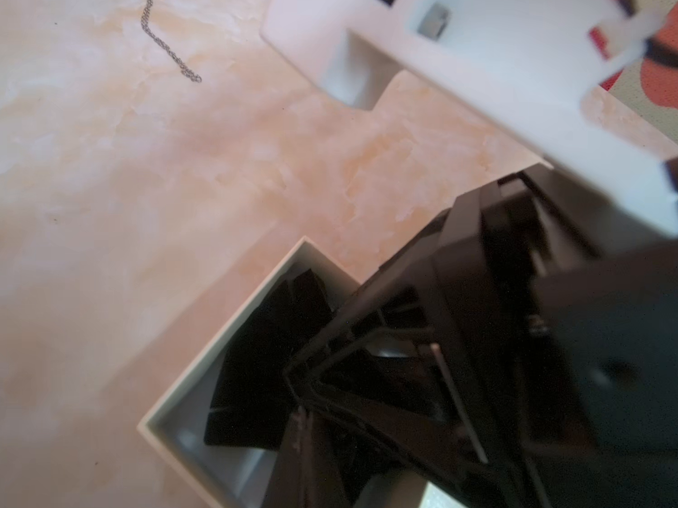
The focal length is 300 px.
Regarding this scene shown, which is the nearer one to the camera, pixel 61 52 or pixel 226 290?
pixel 226 290

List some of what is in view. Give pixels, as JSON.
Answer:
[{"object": "white lift-off lid jewelry box", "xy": [177, 399]}, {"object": "black insert", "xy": [254, 399]}]

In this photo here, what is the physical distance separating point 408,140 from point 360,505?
8.07 inches

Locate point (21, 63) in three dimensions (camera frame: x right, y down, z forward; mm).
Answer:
(-183, -103, 154)

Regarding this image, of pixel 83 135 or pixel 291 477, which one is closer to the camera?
pixel 291 477

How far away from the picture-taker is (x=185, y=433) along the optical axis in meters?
0.113

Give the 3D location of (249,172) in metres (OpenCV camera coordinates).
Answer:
(-0.053, -0.045, 0.172)

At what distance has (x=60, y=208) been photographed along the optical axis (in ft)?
0.427

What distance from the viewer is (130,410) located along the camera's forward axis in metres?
0.110

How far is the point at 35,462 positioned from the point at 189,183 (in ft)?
0.404

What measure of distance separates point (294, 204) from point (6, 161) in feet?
0.470

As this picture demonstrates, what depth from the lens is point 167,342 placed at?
12.3cm

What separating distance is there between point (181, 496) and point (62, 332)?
0.250 ft

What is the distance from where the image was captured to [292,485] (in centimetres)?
6.6

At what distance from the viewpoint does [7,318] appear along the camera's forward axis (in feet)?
0.352

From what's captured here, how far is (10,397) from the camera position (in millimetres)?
99

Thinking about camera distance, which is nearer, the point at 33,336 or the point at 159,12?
the point at 33,336

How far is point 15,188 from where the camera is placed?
127 millimetres
